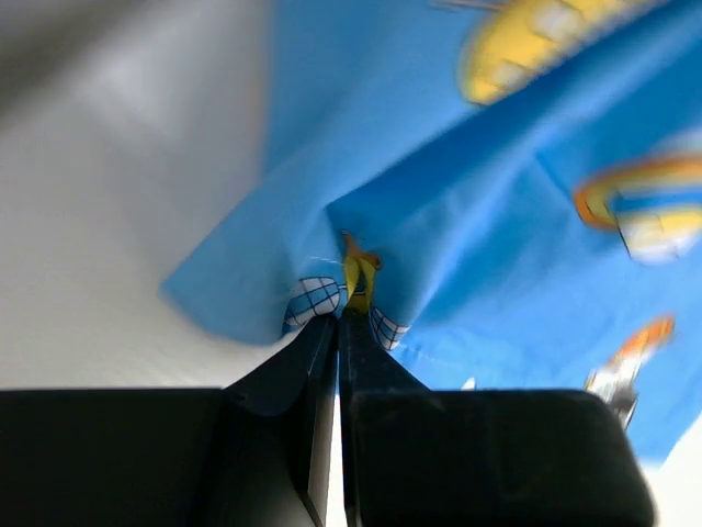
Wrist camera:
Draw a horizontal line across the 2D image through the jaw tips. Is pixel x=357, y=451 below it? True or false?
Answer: true
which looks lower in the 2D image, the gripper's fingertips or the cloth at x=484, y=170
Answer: the gripper's fingertips
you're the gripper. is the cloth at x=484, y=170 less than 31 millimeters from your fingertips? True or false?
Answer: false
